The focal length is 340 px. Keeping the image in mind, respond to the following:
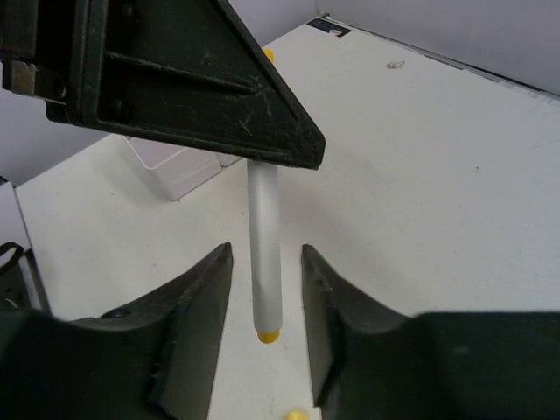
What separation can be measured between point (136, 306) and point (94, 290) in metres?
0.413

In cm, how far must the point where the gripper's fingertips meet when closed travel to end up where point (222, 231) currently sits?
31.2

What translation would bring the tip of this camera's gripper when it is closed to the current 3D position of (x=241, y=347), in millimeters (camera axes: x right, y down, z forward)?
(-34, 122, 208)

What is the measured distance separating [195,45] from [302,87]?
20.82 inches

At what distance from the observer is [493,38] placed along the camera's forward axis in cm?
53.7

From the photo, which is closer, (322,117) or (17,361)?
(17,361)

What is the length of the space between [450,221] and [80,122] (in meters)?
0.394

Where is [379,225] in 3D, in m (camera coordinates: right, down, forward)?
(0.120, 0.012, 0.415)

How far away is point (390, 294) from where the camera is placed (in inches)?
14.26

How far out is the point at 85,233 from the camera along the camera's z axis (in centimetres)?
49.7

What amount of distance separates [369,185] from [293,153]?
0.346 meters

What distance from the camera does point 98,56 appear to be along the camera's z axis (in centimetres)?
10.5

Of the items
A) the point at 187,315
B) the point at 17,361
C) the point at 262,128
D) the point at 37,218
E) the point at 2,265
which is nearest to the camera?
the point at 17,361

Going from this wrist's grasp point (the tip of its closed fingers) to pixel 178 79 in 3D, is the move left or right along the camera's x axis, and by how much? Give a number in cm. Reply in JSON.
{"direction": "left", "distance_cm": 2.9}

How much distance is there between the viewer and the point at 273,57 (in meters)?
0.691

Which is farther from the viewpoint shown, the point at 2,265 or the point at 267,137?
the point at 2,265

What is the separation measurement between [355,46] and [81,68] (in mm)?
656

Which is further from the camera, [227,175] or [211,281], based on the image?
[227,175]

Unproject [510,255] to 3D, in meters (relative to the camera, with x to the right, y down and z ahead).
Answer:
(0.247, 0.043, 0.363)

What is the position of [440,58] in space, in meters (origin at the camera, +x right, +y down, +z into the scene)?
(0.286, -0.281, 0.607)

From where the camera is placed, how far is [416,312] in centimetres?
34.7

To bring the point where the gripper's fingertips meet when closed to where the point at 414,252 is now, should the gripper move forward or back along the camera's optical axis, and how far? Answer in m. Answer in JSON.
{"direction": "forward", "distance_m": 0.236}

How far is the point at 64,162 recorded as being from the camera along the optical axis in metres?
0.610

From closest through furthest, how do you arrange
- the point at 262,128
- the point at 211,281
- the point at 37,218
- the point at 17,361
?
the point at 17,361 < the point at 211,281 < the point at 262,128 < the point at 37,218

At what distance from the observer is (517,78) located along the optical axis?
21.43 inches

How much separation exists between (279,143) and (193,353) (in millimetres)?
76

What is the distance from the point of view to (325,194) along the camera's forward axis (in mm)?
458
